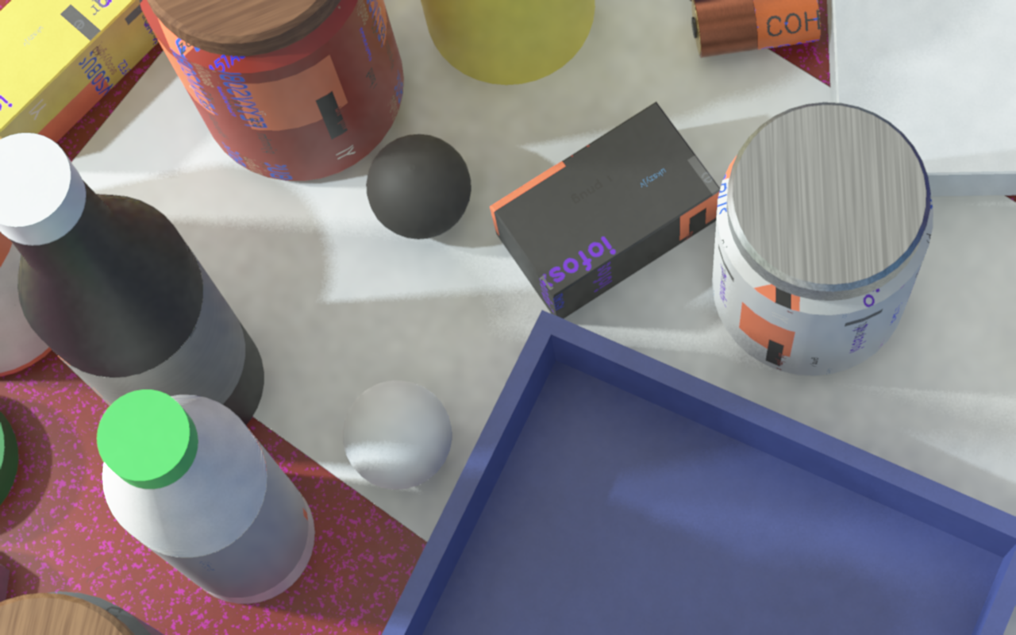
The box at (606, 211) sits 0.80 m from the camera.
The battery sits 0.83 m from the camera.
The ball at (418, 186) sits 0.80 m from the camera.
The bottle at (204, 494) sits 0.67 m from the camera.
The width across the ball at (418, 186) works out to 0.04 m.
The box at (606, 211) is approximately 0.05 m in width.
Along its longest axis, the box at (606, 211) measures 0.08 m.
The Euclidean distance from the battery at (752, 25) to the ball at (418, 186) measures 0.15 m.
